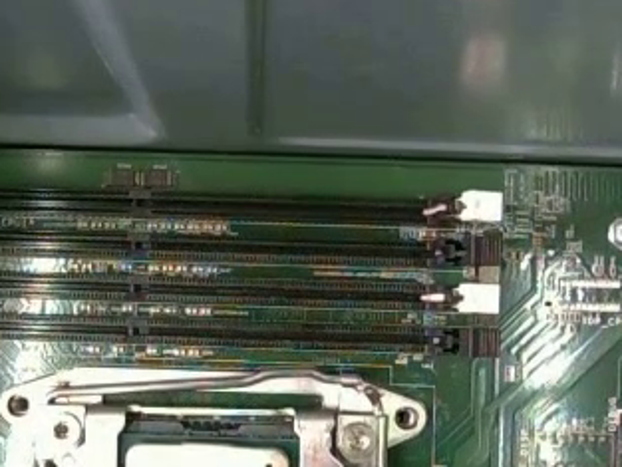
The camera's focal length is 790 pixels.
[request] please estimate depth for pixel [469, 235]
(Unit: mm) Roughly is fine. Format: JSON
[reply] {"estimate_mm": 182}
[request] I'd like the distance from the camera to pixel [378, 34]. (Unit: mm) Roughly is fine. Format: JSON
[reply] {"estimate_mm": 120}
[request] depth from camera for pixel [336, 181]
(Unit: mm) Roughly is fine. Format: JSON
[reply] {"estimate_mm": 193}
[request] what depth is pixel [231, 324] at
(Unit: mm) Roughly is fine. Format: JSON
[reply] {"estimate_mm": 187}
